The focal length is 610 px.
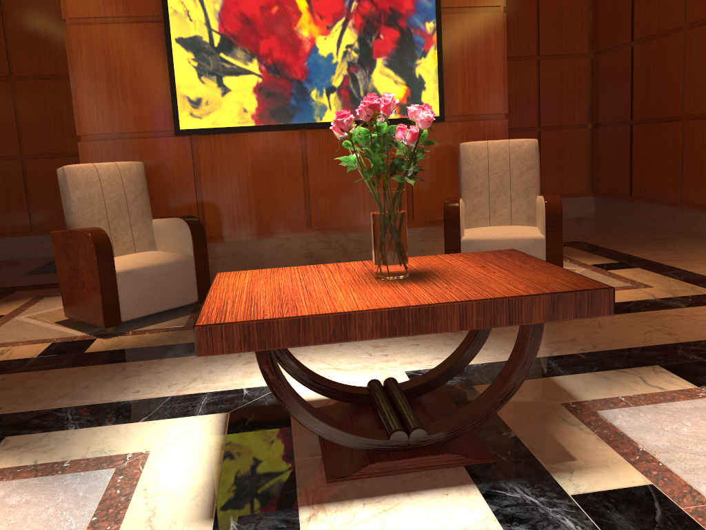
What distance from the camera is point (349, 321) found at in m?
1.63

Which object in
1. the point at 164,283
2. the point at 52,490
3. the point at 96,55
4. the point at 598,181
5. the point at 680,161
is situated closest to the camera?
the point at 52,490

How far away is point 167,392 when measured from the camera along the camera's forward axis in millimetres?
2558

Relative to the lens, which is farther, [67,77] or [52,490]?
[67,77]

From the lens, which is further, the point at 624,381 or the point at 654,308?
the point at 654,308

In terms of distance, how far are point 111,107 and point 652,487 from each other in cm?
404

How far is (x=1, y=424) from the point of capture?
2335 mm

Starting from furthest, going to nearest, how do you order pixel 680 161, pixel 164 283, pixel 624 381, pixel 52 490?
pixel 680 161 > pixel 164 283 > pixel 624 381 > pixel 52 490

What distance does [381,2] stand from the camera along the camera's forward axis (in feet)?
14.6

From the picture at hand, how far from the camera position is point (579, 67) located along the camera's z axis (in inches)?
277

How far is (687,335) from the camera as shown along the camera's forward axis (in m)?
2.89

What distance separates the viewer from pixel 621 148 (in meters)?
6.63

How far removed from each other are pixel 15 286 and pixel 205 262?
2153mm

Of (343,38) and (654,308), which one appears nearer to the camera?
(654,308)

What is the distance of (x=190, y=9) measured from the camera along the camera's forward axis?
14.1 ft

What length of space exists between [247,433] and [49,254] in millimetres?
5330

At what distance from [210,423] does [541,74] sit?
19.8ft

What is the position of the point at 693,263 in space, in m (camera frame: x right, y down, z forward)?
(2.47, 0.17, 4.43)

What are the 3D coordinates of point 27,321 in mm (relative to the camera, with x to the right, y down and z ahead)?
(-2056, 514, 3863)

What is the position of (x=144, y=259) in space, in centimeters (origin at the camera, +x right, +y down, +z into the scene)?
(-126, 11, 369)

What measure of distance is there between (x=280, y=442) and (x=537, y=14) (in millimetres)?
6287

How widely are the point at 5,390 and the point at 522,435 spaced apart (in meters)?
2.20

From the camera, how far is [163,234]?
13.2ft
